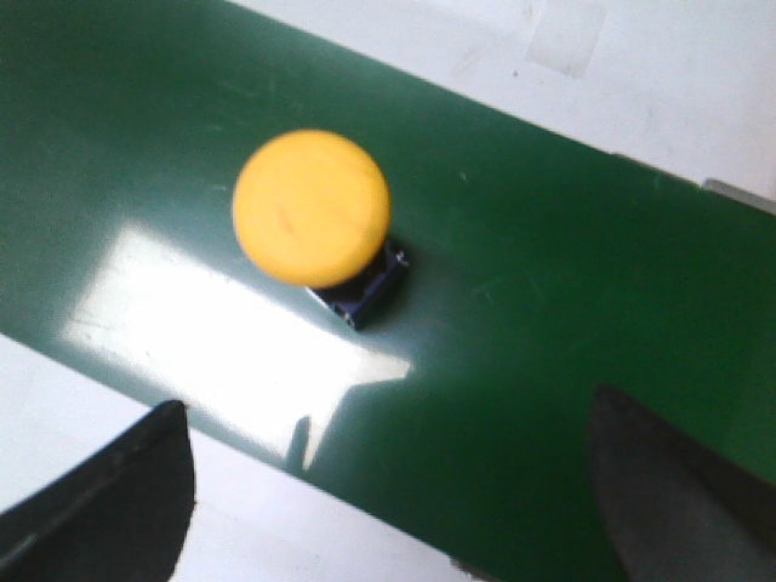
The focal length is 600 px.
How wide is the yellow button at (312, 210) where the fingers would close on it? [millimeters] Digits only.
36
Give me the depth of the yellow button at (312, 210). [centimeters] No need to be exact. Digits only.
13
